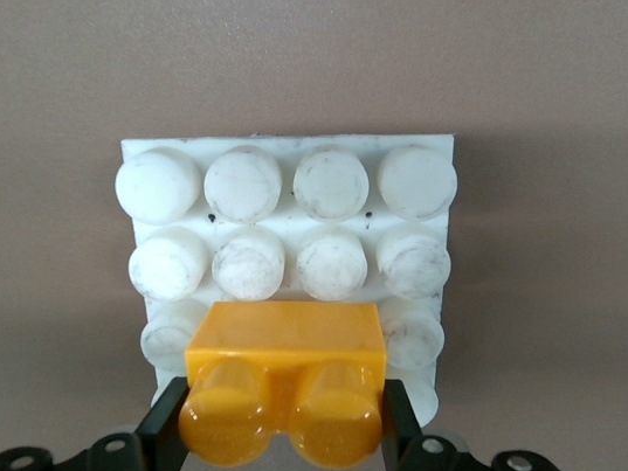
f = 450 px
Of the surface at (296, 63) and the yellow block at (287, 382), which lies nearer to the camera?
It looks like the yellow block at (287, 382) is nearer.

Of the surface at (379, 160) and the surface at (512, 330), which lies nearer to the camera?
It looks like the surface at (379, 160) is nearer.

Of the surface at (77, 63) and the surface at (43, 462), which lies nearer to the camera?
It looks like the surface at (43, 462) is nearer.

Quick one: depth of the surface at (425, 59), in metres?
That's 0.168 m.

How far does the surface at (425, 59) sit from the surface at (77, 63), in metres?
0.132 m or so.

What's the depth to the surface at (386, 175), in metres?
That's 0.157 m.

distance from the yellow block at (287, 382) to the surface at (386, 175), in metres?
Approximately 0.076 m.

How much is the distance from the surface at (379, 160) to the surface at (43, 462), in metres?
approx 0.135 m

